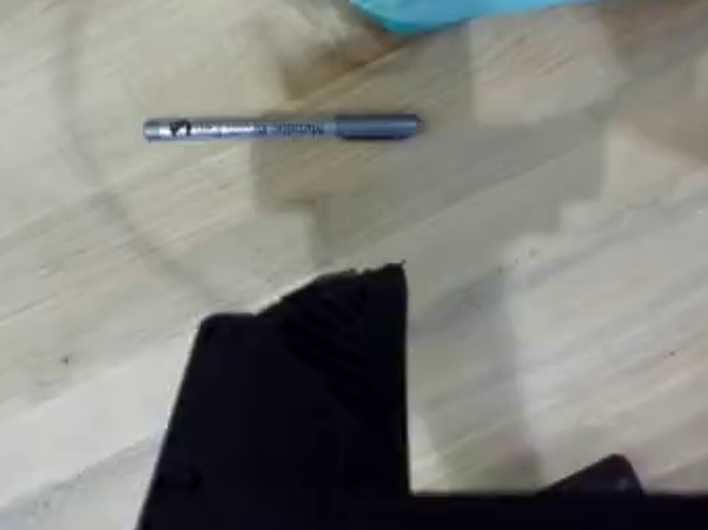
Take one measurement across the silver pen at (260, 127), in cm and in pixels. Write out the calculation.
Physical size ≈ 14.4 cm
Edge pixels: (143, 129), (421, 126)
Apparent size = √((421 - 143)² + (129 - 126)²) = 278 px
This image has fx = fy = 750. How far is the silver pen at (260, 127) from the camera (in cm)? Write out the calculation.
Depth = focal length · physical size / apparent size = 750 · 14.4 / 278 = 38.8 cm
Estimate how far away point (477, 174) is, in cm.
42.5
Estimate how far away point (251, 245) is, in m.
0.417
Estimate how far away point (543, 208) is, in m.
0.435
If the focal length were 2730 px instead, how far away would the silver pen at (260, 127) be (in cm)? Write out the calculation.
Depth = focal length · physical size / apparent size = 2730 · 14.4 / 278 = 141.4 cm
